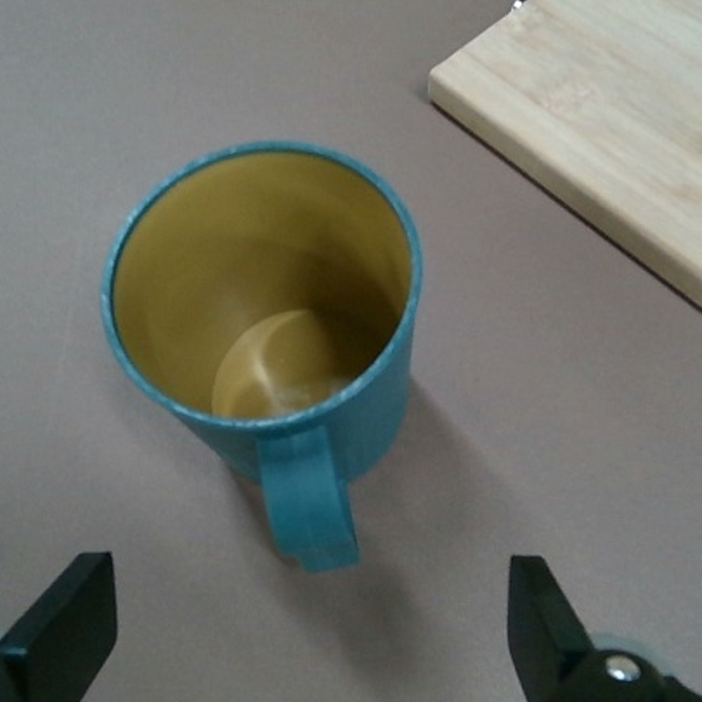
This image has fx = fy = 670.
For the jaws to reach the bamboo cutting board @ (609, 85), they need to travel 0.122 m right, 0.162 m up and 0.144 m forward.
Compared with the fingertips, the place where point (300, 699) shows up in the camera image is lower.
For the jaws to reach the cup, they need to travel 0.023 m left, 0.075 m up and 0.089 m forward.
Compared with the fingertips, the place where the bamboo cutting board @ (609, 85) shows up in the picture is higher.
